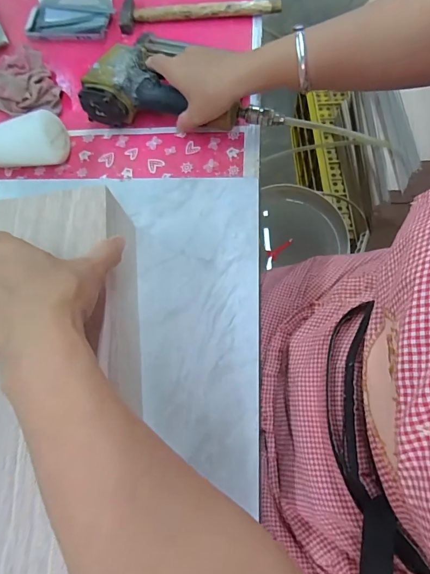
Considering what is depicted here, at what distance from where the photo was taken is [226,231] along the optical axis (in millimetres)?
422

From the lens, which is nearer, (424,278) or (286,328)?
(424,278)

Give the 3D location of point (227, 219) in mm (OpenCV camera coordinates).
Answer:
(15, -80, 427)

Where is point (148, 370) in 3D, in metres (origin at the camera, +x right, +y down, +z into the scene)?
(-0.065, 0.081, 0.384)

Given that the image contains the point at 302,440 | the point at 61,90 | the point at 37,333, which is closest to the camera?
the point at 37,333

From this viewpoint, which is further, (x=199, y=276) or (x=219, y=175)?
(x=219, y=175)

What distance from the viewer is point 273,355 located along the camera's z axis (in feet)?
1.558

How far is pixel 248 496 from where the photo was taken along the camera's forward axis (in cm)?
34.4

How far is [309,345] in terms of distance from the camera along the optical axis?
39.5 centimetres

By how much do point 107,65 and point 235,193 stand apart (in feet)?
0.762

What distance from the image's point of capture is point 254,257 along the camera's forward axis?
16.08 inches

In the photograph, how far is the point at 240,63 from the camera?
0.368m

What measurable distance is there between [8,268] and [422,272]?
26.0 cm

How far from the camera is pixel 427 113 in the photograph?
0.458 meters

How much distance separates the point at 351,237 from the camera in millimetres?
823

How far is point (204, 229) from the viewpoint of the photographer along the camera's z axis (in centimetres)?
42.8

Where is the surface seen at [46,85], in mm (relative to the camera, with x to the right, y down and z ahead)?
(-240, -287, 517)

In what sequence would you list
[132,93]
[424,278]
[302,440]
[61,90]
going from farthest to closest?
[61,90], [132,93], [302,440], [424,278]

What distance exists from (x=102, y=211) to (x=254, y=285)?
172mm

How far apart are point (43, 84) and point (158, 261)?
0.328m

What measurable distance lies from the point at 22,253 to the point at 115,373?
4.59 inches

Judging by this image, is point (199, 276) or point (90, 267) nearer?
point (90, 267)

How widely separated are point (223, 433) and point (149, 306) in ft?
0.483
